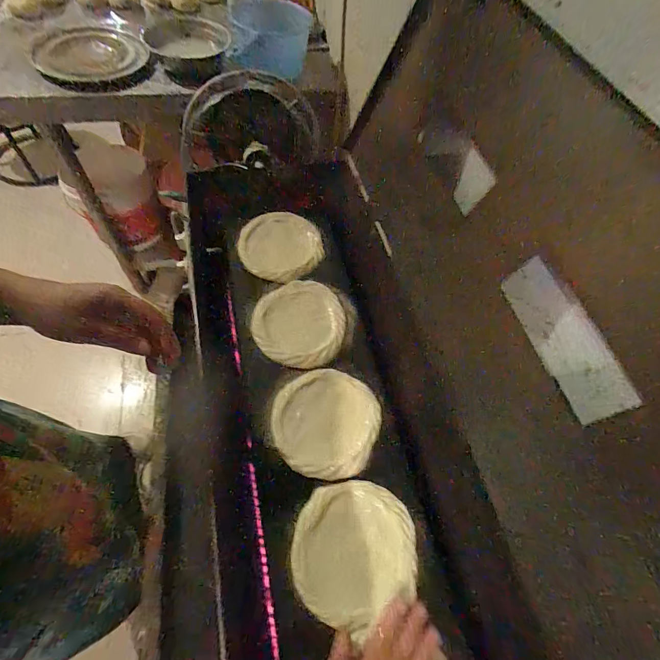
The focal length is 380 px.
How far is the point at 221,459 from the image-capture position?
0.686 meters

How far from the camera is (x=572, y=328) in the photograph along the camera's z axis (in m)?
0.402

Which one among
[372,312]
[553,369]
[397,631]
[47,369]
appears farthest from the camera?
[47,369]

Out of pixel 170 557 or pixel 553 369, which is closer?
pixel 553 369

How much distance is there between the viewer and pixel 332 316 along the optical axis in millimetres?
567

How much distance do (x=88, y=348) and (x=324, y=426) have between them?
3.557 ft

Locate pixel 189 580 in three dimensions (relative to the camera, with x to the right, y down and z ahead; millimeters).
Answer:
(-219, 391, 585)

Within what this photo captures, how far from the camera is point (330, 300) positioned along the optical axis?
57.7 cm

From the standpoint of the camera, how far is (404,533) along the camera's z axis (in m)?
0.430

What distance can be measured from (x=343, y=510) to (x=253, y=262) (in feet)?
1.299

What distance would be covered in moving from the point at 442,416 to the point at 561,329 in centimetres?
17.7

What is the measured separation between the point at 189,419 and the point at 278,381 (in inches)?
10.50

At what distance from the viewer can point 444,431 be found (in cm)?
48.9

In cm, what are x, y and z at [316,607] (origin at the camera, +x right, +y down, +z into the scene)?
(-1.4, 28.5, 38.6)

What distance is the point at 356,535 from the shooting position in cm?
42.4

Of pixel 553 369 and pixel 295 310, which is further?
pixel 295 310

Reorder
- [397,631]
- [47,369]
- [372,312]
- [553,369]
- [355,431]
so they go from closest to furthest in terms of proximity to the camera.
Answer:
[397,631]
[553,369]
[355,431]
[372,312]
[47,369]

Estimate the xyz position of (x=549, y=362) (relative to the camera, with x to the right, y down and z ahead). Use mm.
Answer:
(247, 37, 422)

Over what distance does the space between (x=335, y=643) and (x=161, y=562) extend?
1.172ft

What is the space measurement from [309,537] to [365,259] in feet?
1.476

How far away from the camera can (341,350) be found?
54.8 centimetres

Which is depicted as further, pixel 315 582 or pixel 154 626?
pixel 154 626

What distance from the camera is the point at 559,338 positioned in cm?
41.1
